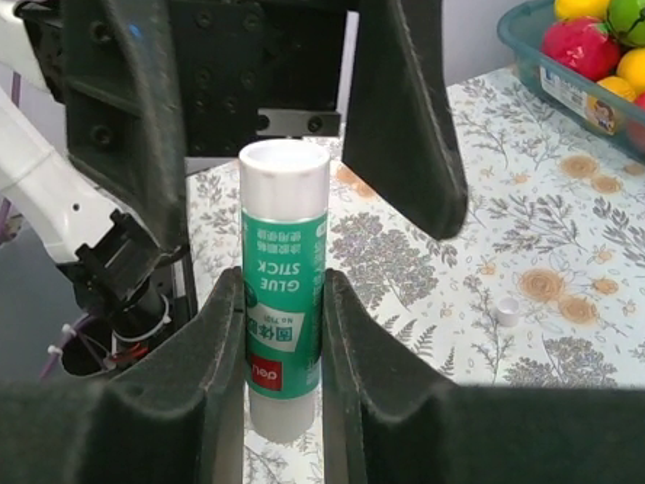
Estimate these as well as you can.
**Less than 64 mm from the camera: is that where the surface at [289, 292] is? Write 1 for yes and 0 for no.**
0

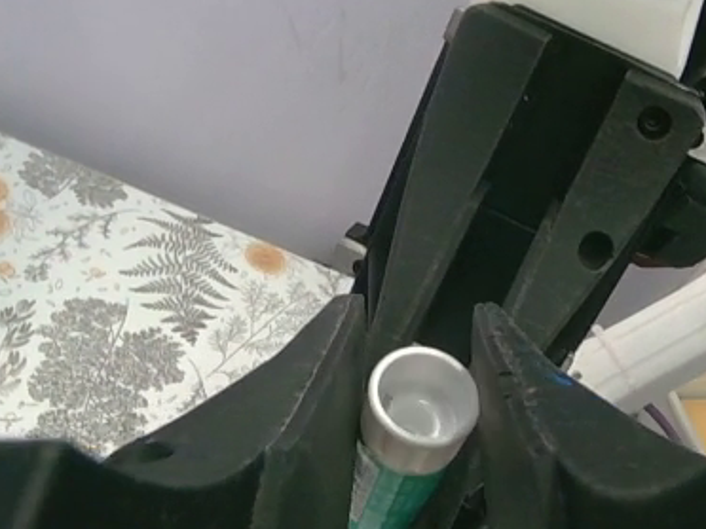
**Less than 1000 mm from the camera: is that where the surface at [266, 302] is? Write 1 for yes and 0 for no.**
1

